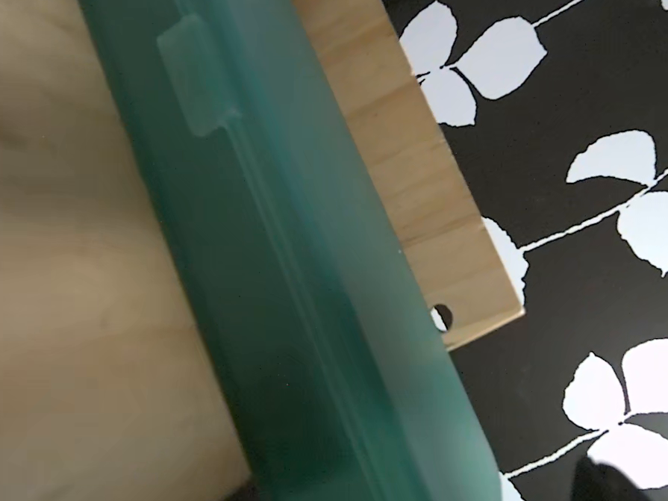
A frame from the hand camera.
The camera sees pixel (x=496, y=351) at a depth of 0.551 meters.
Taking depth into account, pixel (x=125, y=156) and pixel (x=649, y=354) are 0.565 meters apart.
The distance between the camera and pixel (x=135, y=497) comes out to 0.067 meters.
